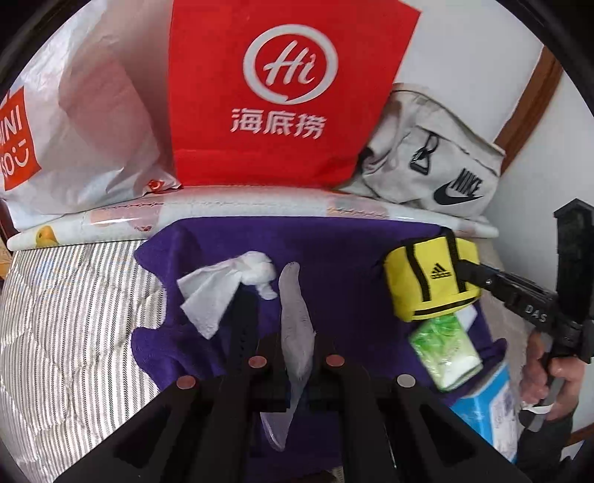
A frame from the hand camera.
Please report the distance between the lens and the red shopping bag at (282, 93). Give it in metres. 0.175 m.
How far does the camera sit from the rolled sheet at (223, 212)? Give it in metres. 0.194 m.
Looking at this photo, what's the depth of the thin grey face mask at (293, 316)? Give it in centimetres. 10.1 cm.
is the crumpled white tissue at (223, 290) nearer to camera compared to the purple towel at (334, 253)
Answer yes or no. Yes.
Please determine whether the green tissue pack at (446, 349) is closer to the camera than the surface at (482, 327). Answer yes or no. Yes.
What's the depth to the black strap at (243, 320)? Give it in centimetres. 17.6 cm.
